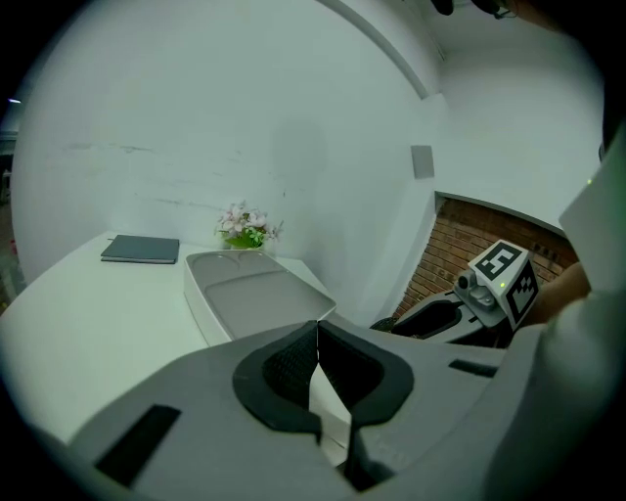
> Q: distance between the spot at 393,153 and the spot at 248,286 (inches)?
approx 38.9 inches
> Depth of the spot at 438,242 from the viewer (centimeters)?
Depth: 89.4 centimeters.
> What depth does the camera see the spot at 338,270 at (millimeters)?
Around 836 millimeters.
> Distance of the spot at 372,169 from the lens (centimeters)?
About 69.2 centimeters from the camera.
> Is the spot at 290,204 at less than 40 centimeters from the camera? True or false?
False.
